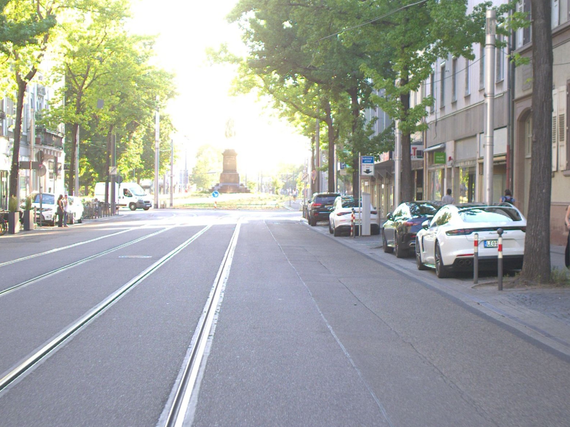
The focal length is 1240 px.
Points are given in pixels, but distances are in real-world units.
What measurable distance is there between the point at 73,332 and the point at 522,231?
1146 cm

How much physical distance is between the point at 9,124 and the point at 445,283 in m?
48.2

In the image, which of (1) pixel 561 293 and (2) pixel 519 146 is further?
(2) pixel 519 146

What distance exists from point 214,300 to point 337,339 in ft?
15.9

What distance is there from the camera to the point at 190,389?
9.71 m

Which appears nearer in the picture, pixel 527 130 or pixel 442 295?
pixel 442 295

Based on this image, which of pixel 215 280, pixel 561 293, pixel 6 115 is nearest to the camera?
pixel 561 293

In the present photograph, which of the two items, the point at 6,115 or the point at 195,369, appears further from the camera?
the point at 6,115

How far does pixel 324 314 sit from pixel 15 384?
6222 millimetres

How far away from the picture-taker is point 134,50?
2906 inches

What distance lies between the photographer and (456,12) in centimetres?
3374

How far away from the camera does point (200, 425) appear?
8.12 m

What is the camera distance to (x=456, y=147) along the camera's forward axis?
2206 inches

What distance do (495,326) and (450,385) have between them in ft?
17.0

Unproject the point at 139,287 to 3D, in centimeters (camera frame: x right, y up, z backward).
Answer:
(-230, -116, -1959)

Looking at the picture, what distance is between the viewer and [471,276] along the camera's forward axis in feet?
77.9

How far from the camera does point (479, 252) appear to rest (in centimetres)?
2261

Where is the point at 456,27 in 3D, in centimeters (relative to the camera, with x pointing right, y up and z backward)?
(467, 504, -3393)

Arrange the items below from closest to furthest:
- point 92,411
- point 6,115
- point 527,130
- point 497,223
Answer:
1. point 92,411
2. point 497,223
3. point 527,130
4. point 6,115

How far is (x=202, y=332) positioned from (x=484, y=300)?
6.37m

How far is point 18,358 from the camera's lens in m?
11.1

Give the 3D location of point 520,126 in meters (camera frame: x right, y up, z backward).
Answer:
(7.95, 2.92, -42.03)

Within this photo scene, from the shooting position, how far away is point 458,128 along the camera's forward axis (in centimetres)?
5572
